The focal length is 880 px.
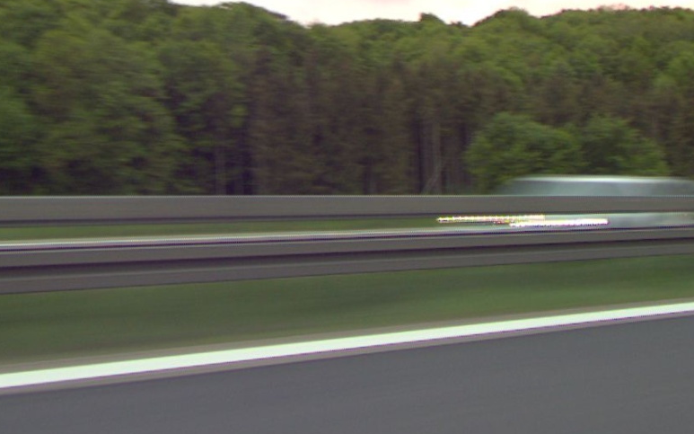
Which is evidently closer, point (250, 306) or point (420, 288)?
point (250, 306)

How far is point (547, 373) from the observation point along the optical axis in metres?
7.10

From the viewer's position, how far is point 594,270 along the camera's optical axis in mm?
12788

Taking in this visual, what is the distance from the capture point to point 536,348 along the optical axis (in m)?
8.05

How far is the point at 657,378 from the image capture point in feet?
23.3

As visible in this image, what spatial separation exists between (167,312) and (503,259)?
3806mm

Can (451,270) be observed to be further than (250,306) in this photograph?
Yes

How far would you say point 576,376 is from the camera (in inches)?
277

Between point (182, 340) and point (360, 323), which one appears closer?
point (182, 340)

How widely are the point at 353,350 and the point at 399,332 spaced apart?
998 millimetres

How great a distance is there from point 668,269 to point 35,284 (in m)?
9.11

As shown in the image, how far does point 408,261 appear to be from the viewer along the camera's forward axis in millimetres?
9165

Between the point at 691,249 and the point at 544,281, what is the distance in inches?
97.1

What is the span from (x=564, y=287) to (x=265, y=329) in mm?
4340

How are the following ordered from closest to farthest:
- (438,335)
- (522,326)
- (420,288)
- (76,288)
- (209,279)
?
(76,288) < (209,279) < (438,335) < (522,326) < (420,288)

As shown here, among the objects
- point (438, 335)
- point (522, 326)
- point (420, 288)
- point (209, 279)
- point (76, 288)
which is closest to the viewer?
point (76, 288)

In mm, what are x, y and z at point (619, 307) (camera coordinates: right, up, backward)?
(2935, -943, -10364)

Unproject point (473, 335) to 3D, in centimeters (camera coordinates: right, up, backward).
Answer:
(111, -102, -834)

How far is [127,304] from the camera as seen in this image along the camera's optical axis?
24.7 feet

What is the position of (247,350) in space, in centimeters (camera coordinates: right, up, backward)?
(-84, -105, -727)

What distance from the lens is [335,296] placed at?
360 inches

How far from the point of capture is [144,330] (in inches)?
309

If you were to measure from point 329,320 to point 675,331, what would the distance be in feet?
10.9
